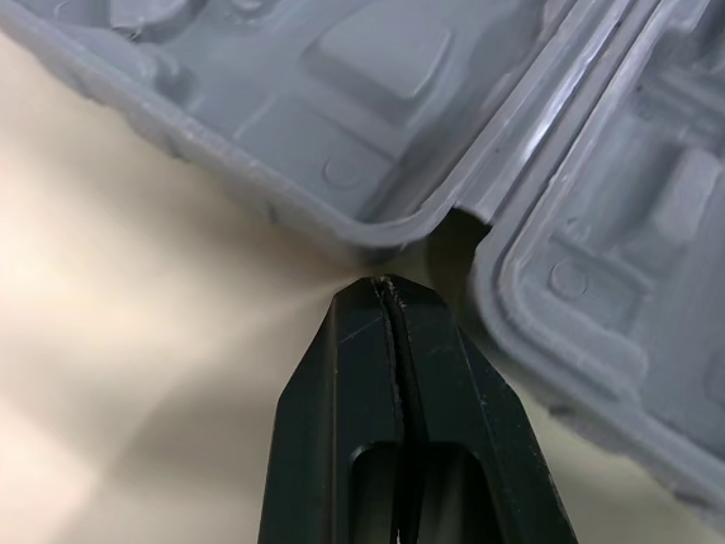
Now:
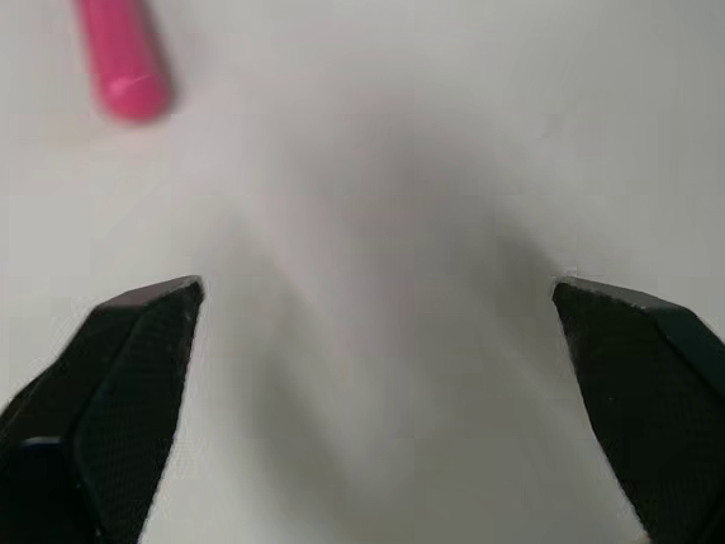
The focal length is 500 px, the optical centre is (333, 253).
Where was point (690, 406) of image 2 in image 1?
on the gripper
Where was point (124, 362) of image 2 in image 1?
on the gripper
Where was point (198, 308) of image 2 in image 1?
on the gripper
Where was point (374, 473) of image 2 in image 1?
out of view
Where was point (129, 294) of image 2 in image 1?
on the gripper
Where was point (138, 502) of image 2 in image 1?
on the gripper
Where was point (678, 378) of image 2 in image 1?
on the gripper
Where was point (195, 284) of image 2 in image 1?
on the gripper
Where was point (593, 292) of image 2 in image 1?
on the gripper
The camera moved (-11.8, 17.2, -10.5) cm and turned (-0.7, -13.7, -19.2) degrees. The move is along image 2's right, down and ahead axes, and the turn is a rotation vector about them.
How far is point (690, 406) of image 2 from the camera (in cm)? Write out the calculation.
Same point in image 1: it moves with the camera, so can't triangulate
Depth ≈ 6.2 cm
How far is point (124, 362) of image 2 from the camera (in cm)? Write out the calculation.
Same point in image 1: it moves with the camera, so can't triangulate
Depth ≈ 6.5 cm
